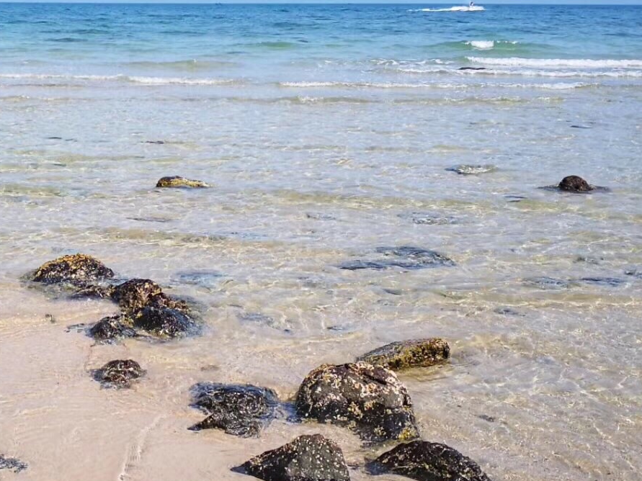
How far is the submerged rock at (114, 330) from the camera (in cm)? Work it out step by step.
Edge pixels: (88, 335), (130, 323)
True size ≈ 28.0 cm
Size in the image = √((130 − 88)² + (335 − 323)²) = 44 px
Focal length ≈ 900 px
Depth = focal length × true size / size in the image = 900 × 28.0 / 44 = 572.7 cm
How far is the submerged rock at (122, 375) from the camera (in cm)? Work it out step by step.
Edge pixels: (92, 375), (146, 372)
True size ≈ 30.5 cm
Size in the image = √((146 − 92)² + (375 − 372)²) = 54 px
Depth = focal length × true size / size in the image = 900 × 30.5 / 54 = 508.3 cm
